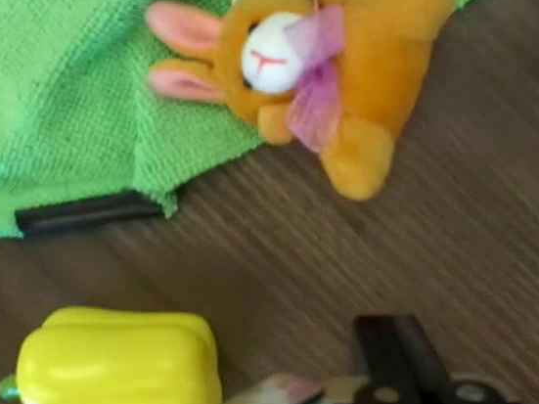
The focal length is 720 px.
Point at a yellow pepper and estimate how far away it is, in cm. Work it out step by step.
Position in the image: (119, 384)
Edge pixels: (17, 400), (216, 348)
Apparent span = sqrt((216 - 17)**2 + (400 - 348)**2) = 206 px
Physical span ~ 6.1 cm
Depth = focal length * physical span / apparent span = 720 * 6.1 / 206 = 21.3 cm
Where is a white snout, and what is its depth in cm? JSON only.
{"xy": [264, 43], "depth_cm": 18.1}
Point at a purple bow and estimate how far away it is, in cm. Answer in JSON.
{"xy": [318, 95], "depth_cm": 18.0}
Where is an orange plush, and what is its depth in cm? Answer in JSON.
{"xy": [372, 68], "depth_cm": 17.9}
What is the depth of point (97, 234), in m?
0.245
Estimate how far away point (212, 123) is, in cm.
22.2
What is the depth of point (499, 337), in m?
0.223
